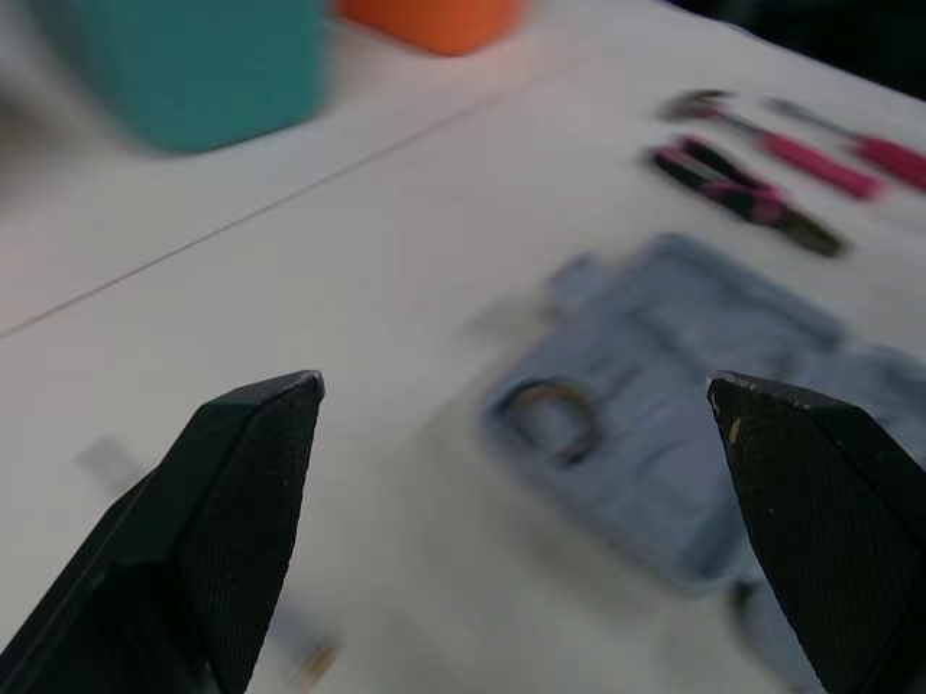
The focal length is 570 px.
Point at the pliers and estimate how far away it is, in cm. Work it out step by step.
Position in the image: (692, 162)
Edges: (665, 146), (841, 252)
Span in pixels = √((841 − 665)² + (252 − 146)²) = 205 px
True span ≈ 14.7 cm
Distance from the camera = focal length × true span / span in pixels = 570 × 14.7 / 205 = 40.9 cm
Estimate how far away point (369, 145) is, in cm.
40.8
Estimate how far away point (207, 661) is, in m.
0.061
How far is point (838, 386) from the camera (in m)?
0.276
